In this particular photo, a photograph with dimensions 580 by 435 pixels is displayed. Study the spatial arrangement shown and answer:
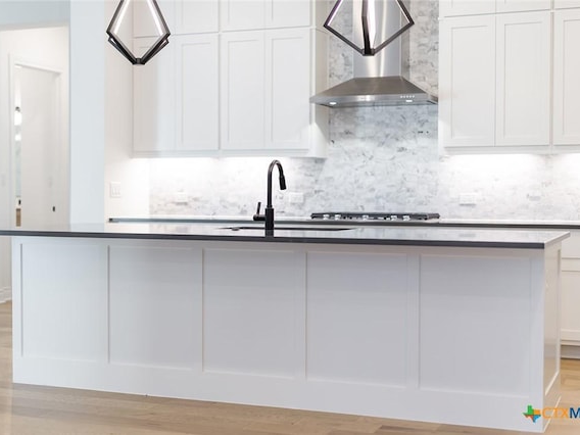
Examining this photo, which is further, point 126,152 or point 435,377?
point 126,152

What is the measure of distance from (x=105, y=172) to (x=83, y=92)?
26.8 inches

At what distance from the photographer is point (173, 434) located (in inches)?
154

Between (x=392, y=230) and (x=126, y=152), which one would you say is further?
(x=126, y=152)

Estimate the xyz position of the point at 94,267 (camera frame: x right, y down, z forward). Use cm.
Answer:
(-110, 28, 479)

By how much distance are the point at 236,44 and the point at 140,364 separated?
3162 mm

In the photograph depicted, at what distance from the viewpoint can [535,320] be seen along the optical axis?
13.0 ft

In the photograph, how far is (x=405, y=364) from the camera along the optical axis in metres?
4.19

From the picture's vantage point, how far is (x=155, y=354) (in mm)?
4655

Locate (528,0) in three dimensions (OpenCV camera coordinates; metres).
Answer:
(1.69, -1.54, 6.09)

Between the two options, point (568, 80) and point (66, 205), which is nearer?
point (568, 80)

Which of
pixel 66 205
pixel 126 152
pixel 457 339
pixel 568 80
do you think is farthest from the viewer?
pixel 66 205

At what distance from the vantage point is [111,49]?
22.9 feet

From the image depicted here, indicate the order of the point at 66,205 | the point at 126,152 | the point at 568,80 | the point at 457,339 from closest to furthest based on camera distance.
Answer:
the point at 457,339 → the point at 568,80 → the point at 126,152 → the point at 66,205

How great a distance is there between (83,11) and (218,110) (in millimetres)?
1364

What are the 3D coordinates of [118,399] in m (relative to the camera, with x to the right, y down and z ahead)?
(-0.92, 0.98, 4.57)

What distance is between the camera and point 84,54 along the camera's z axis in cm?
699

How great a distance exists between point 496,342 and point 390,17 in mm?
3394

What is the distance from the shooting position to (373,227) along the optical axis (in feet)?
20.2

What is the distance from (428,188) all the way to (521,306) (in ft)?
9.41

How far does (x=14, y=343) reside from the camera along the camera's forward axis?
4989 millimetres

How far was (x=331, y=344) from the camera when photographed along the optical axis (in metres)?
4.32

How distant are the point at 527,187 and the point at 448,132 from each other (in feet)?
2.55
